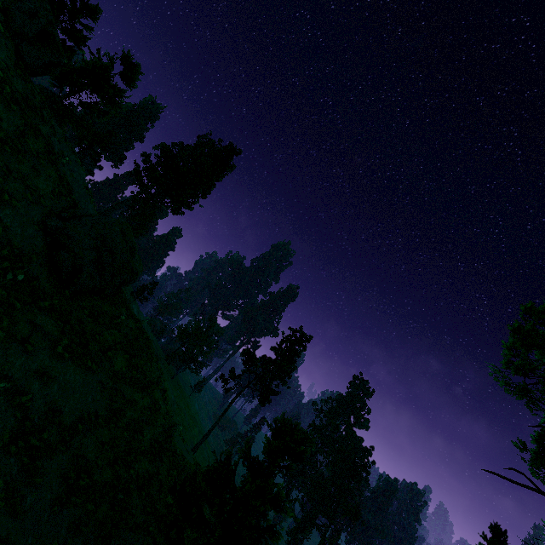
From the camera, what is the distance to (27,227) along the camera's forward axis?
10.7 m

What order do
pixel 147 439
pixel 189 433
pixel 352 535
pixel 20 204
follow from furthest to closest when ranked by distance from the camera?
pixel 352 535, pixel 189 433, pixel 147 439, pixel 20 204

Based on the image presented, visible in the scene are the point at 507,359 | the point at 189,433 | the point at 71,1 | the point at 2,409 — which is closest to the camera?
the point at 2,409

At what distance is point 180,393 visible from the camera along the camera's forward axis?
51781 millimetres

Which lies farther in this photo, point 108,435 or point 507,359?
point 507,359

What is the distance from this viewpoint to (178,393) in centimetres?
4731

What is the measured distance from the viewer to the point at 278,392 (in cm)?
4131

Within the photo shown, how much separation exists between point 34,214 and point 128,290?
91.3ft

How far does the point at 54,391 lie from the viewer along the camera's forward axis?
961cm

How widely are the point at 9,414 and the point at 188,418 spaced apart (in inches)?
1816

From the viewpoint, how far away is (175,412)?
4122 centimetres

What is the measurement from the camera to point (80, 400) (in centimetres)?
1081

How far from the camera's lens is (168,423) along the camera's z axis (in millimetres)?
16844

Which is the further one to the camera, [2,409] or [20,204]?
[20,204]

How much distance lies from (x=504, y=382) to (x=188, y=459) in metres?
27.9

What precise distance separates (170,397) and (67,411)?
35.7 metres

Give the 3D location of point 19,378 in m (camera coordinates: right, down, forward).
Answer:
(-7.97, 3.33, 8.57)

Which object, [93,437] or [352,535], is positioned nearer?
[93,437]

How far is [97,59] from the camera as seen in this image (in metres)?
22.1

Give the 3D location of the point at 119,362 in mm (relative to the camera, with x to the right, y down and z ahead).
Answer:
(-7787, 4577, 13883)

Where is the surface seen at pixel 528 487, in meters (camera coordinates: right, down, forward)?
(13.45, 11.30, 14.32)

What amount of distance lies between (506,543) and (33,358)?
46.5 meters

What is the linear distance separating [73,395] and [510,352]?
25.6 m
